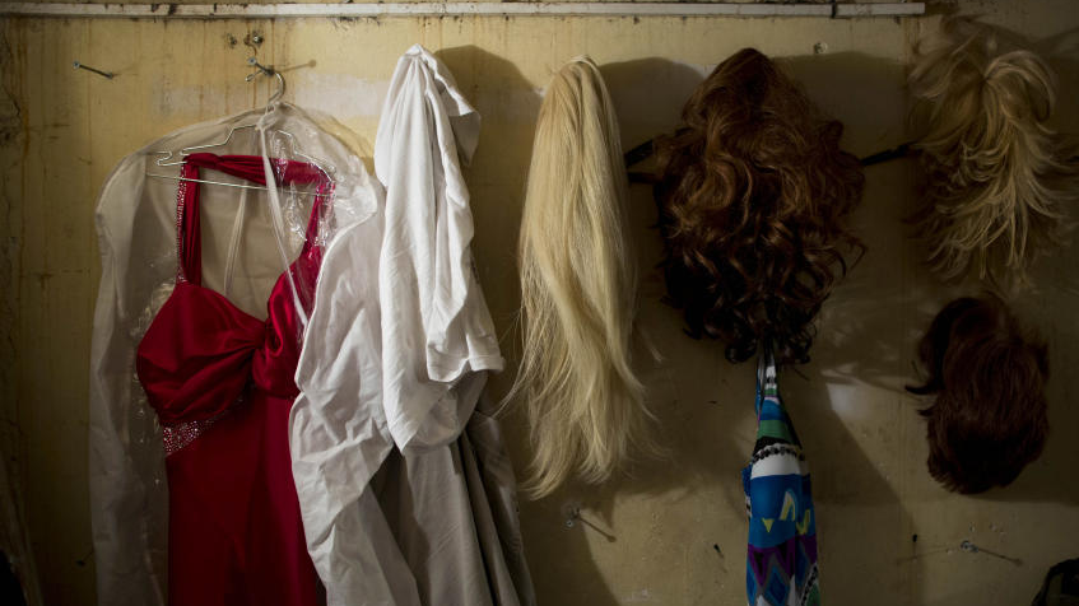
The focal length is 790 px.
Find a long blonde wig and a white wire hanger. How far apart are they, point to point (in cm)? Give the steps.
Long blonde wig: pixel (580, 290), depth ≈ 137.4 cm
White wire hanger: pixel (283, 134), depth ≈ 150.1 cm
Gap across the image ≈ 64.5 cm
Depth gap = 150.1 − 137.4 = 12.7 cm
Distance = √(gap across the image² + depth gap²) = √(64.5² + 12.7²) = 65.7 cm
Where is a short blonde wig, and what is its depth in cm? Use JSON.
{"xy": [989, 158], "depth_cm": 139.6}
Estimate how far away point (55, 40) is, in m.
1.535
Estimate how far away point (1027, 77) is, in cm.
140.0
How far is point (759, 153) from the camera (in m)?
1.339
